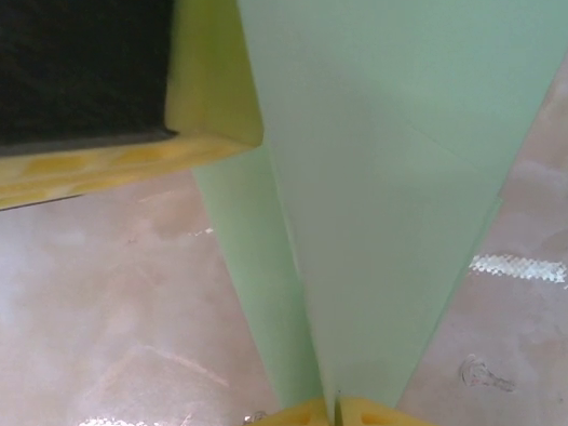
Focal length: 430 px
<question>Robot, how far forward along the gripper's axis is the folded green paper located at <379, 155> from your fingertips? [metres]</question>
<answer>Roughly 0.03 m ahead of the tips.</answer>
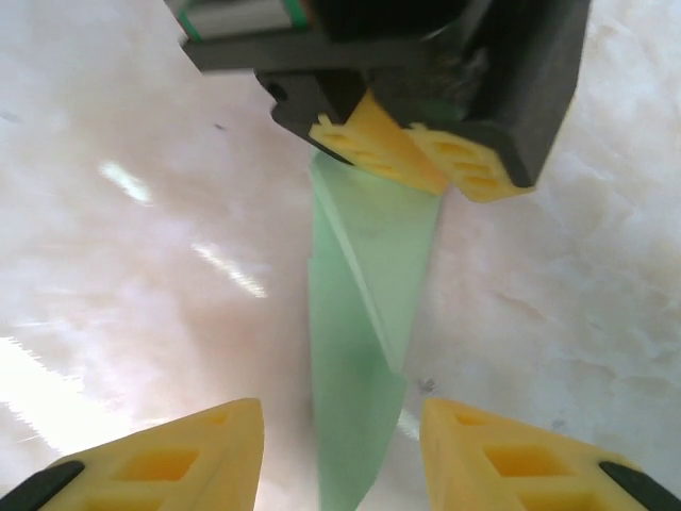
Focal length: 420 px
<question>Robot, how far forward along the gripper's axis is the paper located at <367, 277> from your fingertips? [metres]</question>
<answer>Roughly 0.06 m ahead of the tips.</answer>
